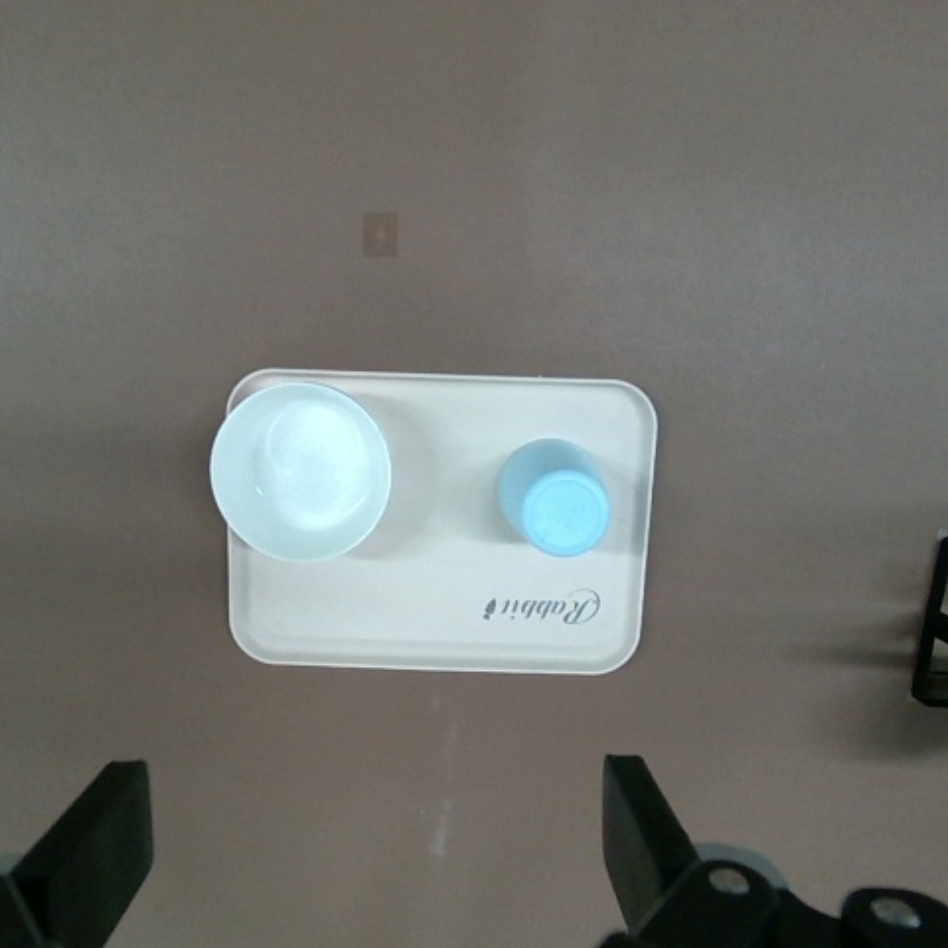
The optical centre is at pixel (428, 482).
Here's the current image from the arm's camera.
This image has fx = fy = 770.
1. State the position of the blue cup relative to the fingertips of the gripper as x, y, z values in inches, with the camera axes being x right, y down, z forward.
3.4, -2.2, 12.1
